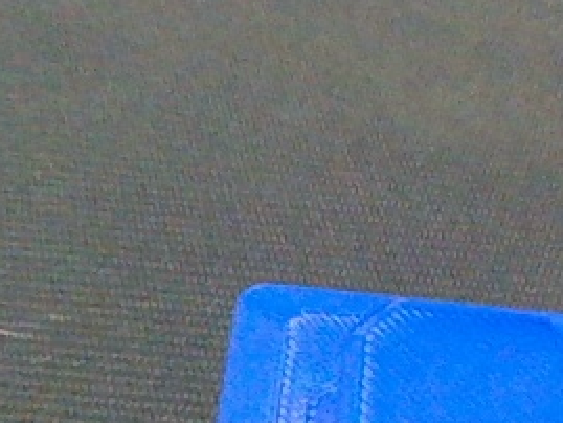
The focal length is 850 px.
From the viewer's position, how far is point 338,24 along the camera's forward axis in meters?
0.24

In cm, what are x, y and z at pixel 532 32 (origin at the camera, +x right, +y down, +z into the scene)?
(7.0, -5.0, 24.0)

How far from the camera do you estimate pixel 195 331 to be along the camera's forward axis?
0.17m

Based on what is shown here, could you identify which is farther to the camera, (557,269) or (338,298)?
(557,269)

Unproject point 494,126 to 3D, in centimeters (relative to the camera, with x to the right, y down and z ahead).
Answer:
(5.4, -2.1, 21.4)

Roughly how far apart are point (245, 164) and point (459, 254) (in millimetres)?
55

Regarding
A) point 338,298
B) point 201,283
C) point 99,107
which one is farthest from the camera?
point 99,107

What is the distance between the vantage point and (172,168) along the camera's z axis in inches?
7.98

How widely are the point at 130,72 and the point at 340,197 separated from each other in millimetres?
67

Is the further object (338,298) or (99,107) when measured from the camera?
(99,107)

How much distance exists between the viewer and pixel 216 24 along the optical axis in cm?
23.8

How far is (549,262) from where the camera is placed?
0.19 meters

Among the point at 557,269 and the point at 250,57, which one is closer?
the point at 557,269

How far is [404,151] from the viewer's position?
0.680ft

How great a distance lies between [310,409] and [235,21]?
0.569 feet

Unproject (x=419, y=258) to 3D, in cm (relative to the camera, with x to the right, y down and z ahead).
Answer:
(3.0, 1.0, 18.5)

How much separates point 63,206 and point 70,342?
1.42 inches

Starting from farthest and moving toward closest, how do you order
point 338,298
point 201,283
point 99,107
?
point 99,107 → point 201,283 → point 338,298

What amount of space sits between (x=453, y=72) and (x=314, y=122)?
0.139 feet

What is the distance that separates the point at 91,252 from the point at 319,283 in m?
0.05

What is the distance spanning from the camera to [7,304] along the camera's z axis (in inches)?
6.98

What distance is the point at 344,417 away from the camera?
67mm

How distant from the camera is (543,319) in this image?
78mm
